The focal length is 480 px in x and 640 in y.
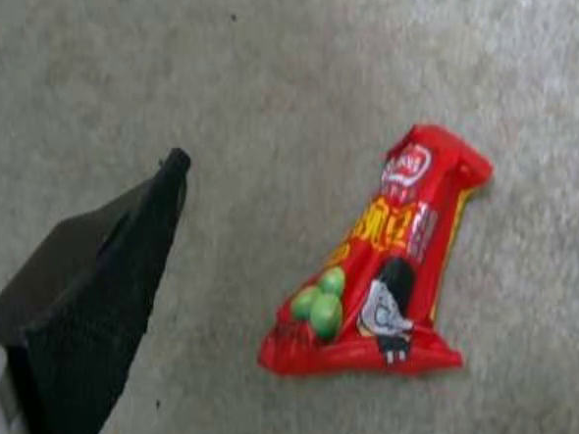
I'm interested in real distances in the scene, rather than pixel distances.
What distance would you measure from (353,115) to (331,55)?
0.02m

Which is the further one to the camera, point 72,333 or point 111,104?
point 111,104

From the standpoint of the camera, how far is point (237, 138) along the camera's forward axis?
0.535ft

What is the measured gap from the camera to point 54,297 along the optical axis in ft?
0.28

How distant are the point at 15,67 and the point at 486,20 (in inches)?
6.65

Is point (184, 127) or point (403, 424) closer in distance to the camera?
point (403, 424)

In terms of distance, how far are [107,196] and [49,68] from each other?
46 mm

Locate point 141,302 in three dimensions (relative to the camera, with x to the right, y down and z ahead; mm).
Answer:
(-30, 13, 105)

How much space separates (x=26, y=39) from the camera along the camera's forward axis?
0.19 meters

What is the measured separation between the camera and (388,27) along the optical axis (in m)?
0.17

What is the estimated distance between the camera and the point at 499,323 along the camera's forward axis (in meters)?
0.14

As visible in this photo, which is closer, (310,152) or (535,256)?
(535,256)

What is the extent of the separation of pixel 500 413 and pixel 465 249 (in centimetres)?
3.7

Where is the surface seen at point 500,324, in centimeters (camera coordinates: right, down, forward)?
(6.2, 2.4, 13.6)

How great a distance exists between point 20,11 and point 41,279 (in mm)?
133

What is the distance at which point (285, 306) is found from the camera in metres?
0.13

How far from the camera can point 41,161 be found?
0.17 metres

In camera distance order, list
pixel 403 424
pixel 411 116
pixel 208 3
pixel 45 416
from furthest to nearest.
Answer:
pixel 208 3 → pixel 411 116 → pixel 403 424 → pixel 45 416

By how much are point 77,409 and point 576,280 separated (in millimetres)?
131

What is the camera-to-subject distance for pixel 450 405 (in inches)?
5.22

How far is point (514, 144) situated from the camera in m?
0.15

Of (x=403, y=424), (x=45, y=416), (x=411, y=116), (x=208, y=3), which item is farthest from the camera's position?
(x=208, y=3)

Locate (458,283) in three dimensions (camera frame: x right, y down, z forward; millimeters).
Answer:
(51, 15, 141)
